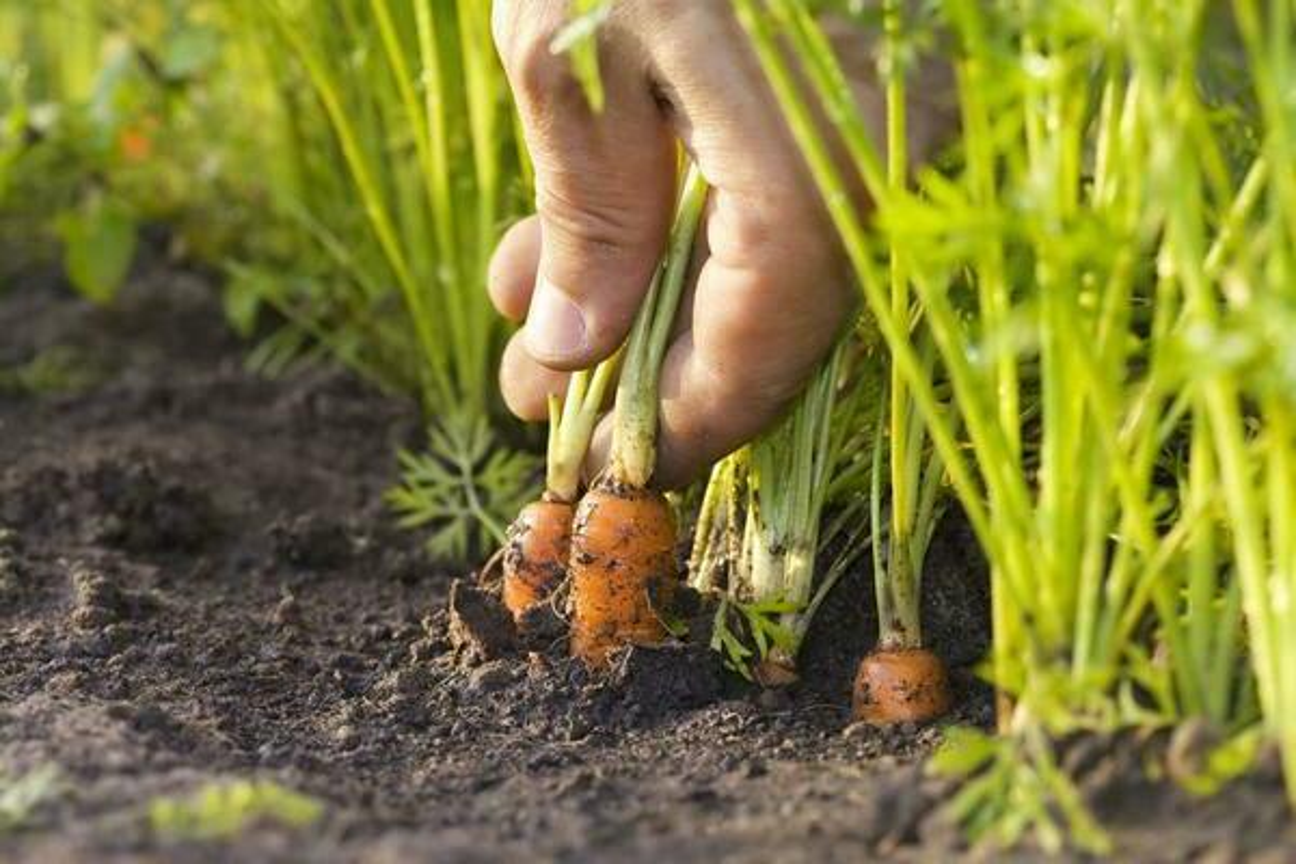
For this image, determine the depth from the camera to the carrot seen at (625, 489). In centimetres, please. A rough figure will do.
Somewhere near 57 centimetres.
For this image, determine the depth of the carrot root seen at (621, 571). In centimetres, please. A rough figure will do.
Somewhere near 57 centimetres.
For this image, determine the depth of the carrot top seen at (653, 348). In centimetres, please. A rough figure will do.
Somewhere near 57 centimetres.
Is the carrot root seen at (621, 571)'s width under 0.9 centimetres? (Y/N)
N.
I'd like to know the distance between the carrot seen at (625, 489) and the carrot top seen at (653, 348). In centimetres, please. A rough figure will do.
It's about 3 centimetres.
